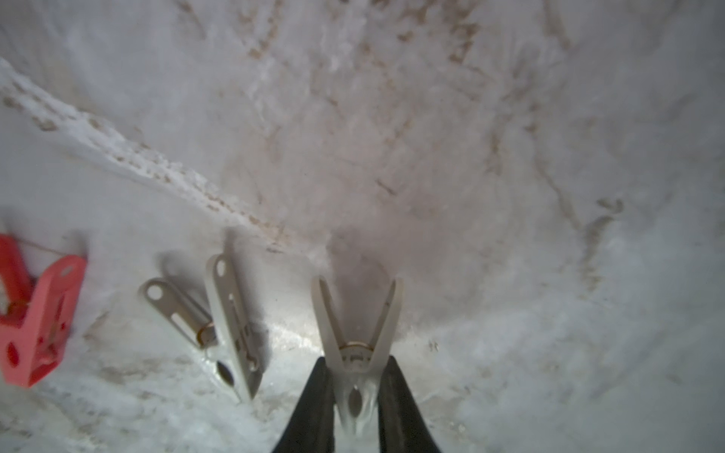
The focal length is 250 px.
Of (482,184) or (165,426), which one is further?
(165,426)

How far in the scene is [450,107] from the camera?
0.262 ft

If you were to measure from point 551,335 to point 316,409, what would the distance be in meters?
0.096

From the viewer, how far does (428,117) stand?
8.1cm

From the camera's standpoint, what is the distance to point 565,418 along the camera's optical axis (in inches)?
4.54

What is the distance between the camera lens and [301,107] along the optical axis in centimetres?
8.0

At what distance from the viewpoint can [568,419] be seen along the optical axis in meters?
0.115

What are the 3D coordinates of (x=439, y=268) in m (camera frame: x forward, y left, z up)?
(0.095, -0.031, -0.015)

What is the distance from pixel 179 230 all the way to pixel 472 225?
0.105 meters

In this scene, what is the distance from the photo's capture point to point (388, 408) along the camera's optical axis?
0.231 ft

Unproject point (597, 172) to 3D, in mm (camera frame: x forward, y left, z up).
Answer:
(85, -80, 16)

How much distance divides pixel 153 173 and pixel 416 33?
9.4 cm

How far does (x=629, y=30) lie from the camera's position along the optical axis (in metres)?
0.074

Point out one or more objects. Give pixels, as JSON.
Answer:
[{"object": "grey clothespin", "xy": [353, 353]}, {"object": "red clothespin", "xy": [35, 313]}]

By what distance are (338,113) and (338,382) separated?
80 mm

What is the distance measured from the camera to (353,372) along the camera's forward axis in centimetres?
8.0

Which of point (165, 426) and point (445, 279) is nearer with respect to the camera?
point (445, 279)
